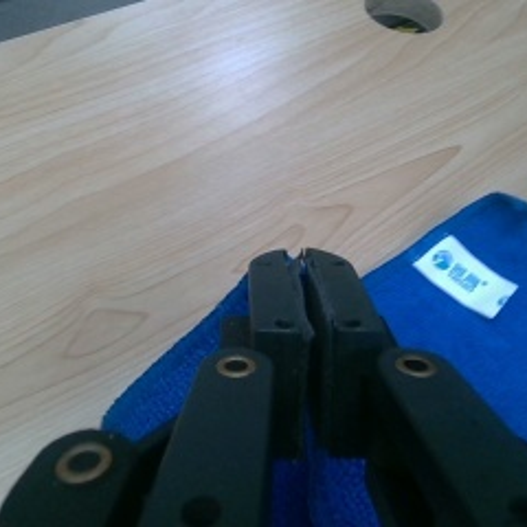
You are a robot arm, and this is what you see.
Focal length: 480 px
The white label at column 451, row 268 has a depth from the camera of 19cm.
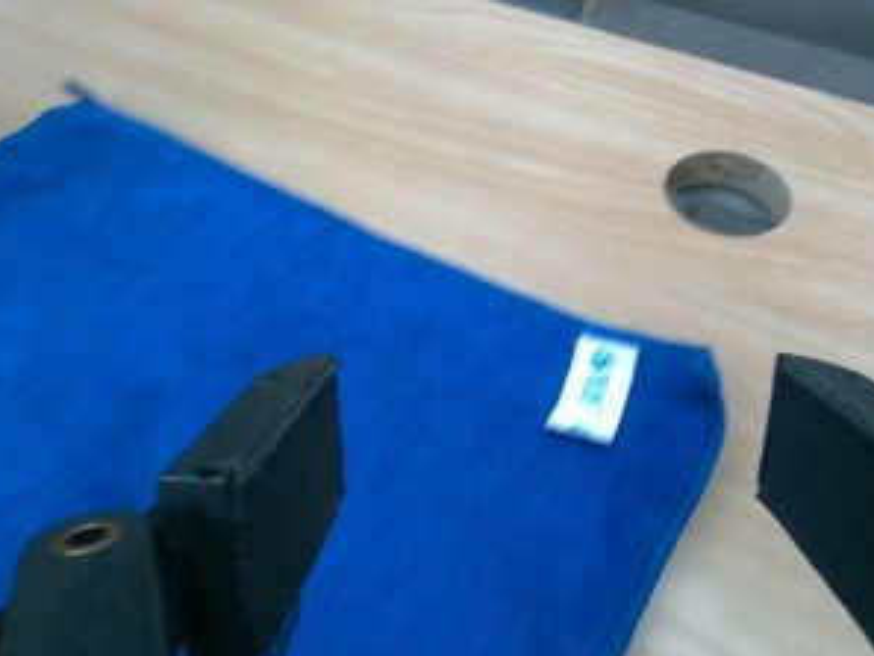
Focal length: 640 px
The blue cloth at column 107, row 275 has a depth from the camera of 23cm.
